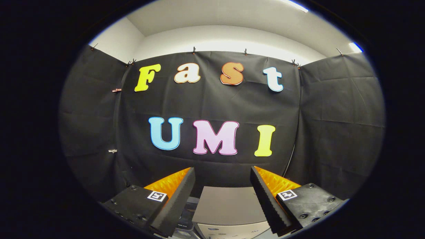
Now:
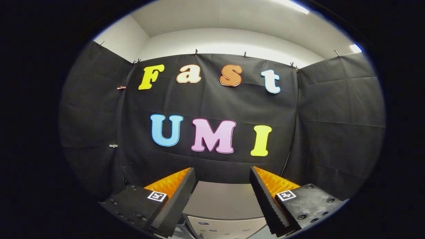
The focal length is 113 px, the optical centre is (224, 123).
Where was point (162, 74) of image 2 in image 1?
[159, 74]
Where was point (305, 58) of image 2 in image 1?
[307, 56]
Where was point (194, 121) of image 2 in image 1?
[194, 123]
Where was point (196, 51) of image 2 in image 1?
[194, 49]
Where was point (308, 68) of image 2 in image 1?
[310, 65]
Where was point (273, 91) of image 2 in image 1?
[276, 89]
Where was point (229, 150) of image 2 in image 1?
[233, 152]
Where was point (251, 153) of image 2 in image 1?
[255, 154]
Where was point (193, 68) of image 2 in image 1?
[192, 67]
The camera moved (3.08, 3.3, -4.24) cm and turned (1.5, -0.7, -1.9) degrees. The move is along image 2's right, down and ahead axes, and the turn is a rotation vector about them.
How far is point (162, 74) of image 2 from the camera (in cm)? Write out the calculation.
In image 1: (159, 74)
Lens distortion: too large to triangulate
Estimated depth ≈ 90.0 cm
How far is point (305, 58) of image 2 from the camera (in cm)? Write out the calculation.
In image 1: (307, 56)
Lens distortion: too large to triangulate
Estimated depth ≈ 103.3 cm
